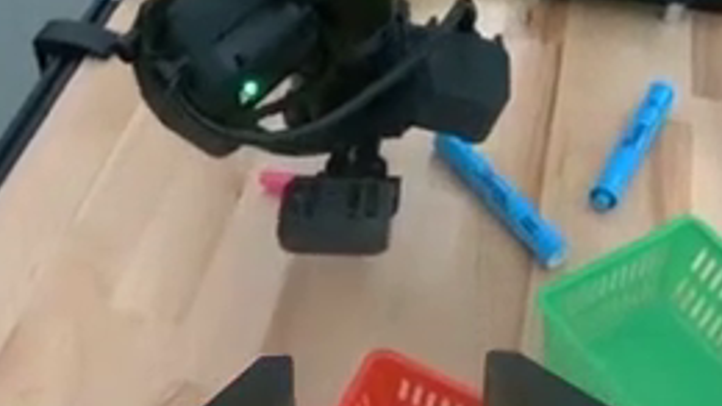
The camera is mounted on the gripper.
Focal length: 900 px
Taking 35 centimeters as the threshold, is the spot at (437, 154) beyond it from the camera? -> Yes
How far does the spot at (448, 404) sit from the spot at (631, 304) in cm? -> Approx. 14.5 centimeters
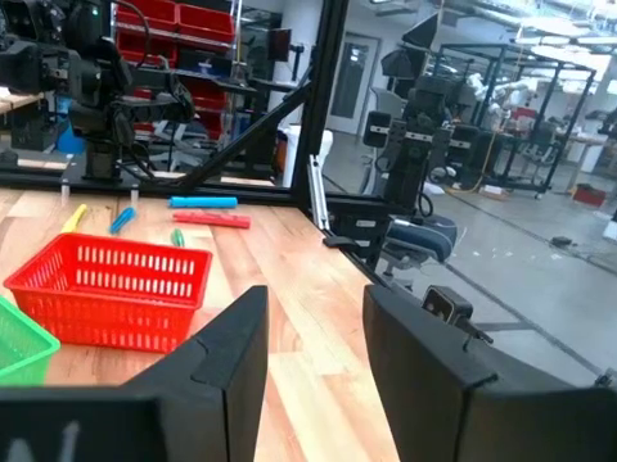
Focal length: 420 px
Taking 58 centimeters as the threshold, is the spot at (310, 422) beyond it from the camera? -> No
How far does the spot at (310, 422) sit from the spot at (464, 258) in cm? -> Approx. 305.0 centimeters
